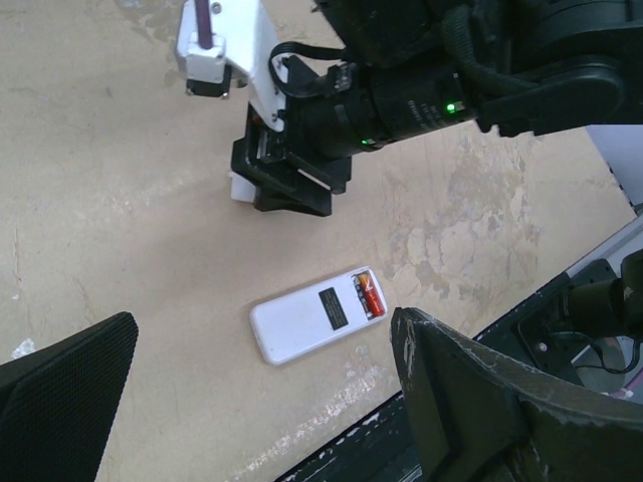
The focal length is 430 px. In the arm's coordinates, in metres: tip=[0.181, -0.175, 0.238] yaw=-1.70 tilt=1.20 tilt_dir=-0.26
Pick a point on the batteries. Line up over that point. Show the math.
Batteries: at (373, 297)
Spot straight below the gripper: (188, 362)
Gap right in the picture ≈ 0.170 m
Gap up in the picture ≈ 0.065 m
Picture right, in the arm's axes = (cos(yaw), sin(yaw)) = (cos(-1.70), sin(-1.70)) = (-0.129, -0.992)
Picture up, in the arm's axes = (-sin(yaw), cos(yaw)) = (0.992, -0.129)
Move = gap right × picture right + gap up × picture up = 0.170 × (-0.129, -0.992) + 0.065 × (0.992, -0.129) = (0.043, -0.177) m
Goal = tip + move = (0.181, -0.175) + (0.043, -0.177) = (0.224, -0.352) m
Distance to move = √(0.043² + (-0.177)²) = 0.182 m
Lined up already (within 0.02 m)? 0.182 ≥ 0.02, so no
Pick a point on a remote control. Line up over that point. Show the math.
Remote control: at (296, 326)
Spot straight below the gripper: (188, 362)
Gap right in the picture ≈ 0.089 m
Gap up in the picture ≈ 0.032 m
Picture right, in the arm's axes = (cos(yaw), sin(yaw)) = (cos(-1.70), sin(-1.70)) = (-0.129, -0.992)
Picture up, in the arm's axes = (-sin(yaw), cos(yaw)) = (0.992, -0.129)
Move = gap right × picture right + gap up × picture up = 0.089 × (-0.129, -0.992) + 0.032 × (0.992, -0.129) = (0.020, -0.092) m
Goal = tip + move = (0.181, -0.175) + (0.020, -0.092) = (0.201, -0.267) m
Distance to move = √(0.020² + (-0.092)²) = 0.094 m
Lined up already (within 0.02 m)? 0.094 ≥ 0.02, so no
